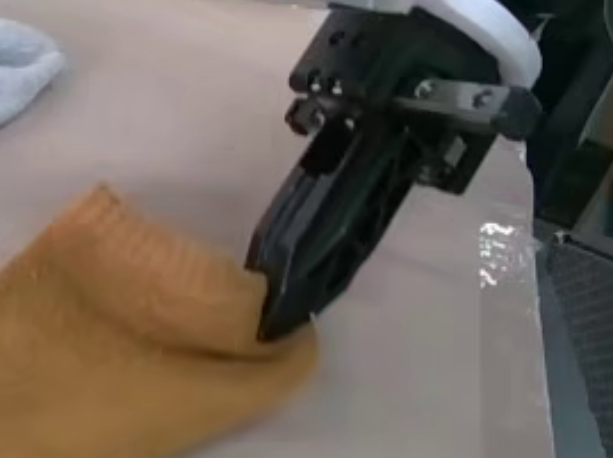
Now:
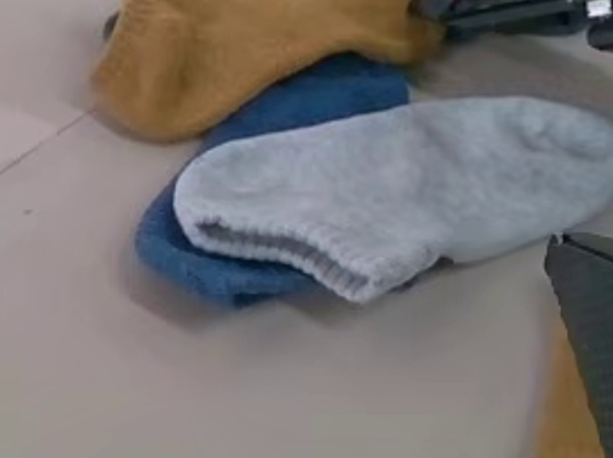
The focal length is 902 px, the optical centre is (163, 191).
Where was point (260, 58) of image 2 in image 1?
out of view
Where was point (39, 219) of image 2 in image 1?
out of view
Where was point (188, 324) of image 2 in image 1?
out of view
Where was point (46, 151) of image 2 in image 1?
out of view
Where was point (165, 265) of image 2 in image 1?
out of view
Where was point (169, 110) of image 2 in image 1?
out of view
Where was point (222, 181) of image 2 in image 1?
out of view
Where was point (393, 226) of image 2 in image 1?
out of view
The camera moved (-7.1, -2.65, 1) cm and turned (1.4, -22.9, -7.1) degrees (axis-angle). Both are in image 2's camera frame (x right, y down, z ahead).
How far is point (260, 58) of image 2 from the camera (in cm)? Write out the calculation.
Match in image 1: out of view, so can't triangulate
Depth by eye ~ 36.7 cm
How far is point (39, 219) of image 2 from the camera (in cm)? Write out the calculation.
Match in image 1: out of view, so can't triangulate
Depth by eye ~ 31.8 cm
